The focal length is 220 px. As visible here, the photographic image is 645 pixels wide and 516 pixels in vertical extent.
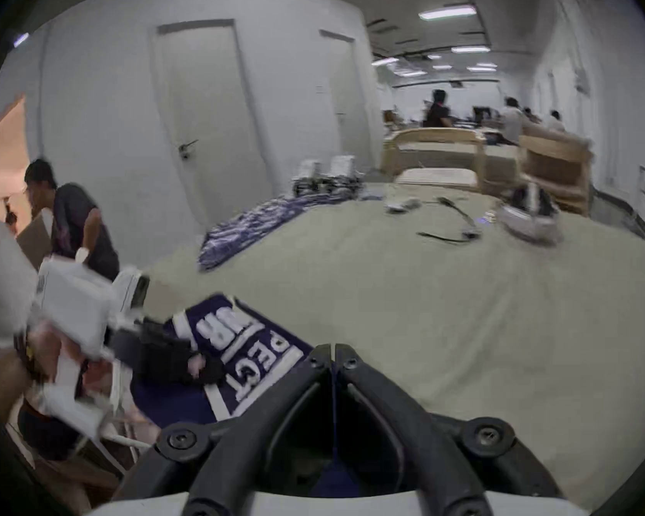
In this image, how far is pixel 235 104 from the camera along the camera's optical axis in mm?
1578

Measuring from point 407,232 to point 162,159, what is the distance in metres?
1.778

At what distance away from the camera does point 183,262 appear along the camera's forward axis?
0.749 m

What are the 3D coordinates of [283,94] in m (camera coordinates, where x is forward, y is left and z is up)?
(1.819, 0.427, 1.674)

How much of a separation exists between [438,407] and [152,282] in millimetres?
917

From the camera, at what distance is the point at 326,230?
28.56 inches

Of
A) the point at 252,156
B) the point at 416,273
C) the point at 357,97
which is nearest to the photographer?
the point at 416,273

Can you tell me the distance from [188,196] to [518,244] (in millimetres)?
2035

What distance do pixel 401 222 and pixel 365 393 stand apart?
2.205ft

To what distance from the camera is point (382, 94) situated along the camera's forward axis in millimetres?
2917

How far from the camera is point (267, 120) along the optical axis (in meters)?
1.824

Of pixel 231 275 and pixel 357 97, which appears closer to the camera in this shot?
pixel 231 275

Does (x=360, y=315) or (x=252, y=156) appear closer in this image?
(x=360, y=315)

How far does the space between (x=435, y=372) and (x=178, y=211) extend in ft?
6.266

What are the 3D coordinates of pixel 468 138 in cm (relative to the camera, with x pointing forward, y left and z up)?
(102.3, -90.0, 74.1)

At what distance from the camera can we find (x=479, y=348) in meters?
0.258

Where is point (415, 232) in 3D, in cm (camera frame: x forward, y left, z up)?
(60.2, -27.3, 7.4)

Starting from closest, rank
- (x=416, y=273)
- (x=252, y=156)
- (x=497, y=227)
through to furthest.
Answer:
1. (x=416, y=273)
2. (x=497, y=227)
3. (x=252, y=156)

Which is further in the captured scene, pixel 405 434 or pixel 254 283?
pixel 254 283

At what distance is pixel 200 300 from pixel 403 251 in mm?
539

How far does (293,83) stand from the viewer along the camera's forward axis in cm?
184.2

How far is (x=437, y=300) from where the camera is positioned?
36.6 cm

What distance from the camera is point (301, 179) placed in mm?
1042
